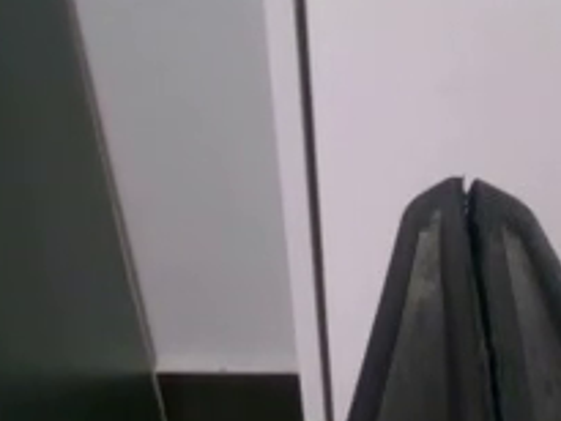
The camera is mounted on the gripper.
The z-distance from the camera to the surface at (x=316, y=411) is 17.0 inches.
In camera coordinates, the surface at (x=4, y=255) has a depth of 21.4 inches.
Between the surface at (x=543, y=97) and the surface at (x=129, y=20), the greater distance from the camera belongs to the surface at (x=129, y=20).
The estimated depth of the surface at (x=77, y=348) from the camera is 25.8 inches.
The distance from the camera to the surface at (x=72, y=403) is 25.5 inches.
The estimated depth of the surface at (x=203, y=28) from the camera is 25.0 inches.
